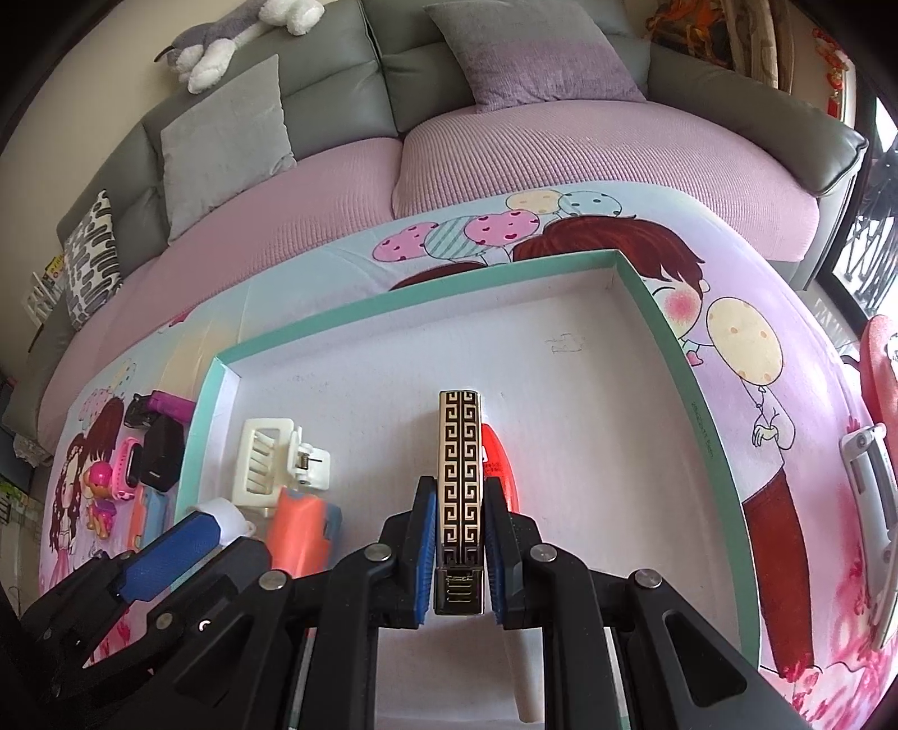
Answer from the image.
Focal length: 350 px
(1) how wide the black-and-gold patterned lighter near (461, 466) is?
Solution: 1.4 cm wide.
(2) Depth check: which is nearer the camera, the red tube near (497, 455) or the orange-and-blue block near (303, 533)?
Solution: The orange-and-blue block, I think.
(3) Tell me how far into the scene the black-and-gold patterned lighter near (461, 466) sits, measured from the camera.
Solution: Somewhere near 11.5 cm.
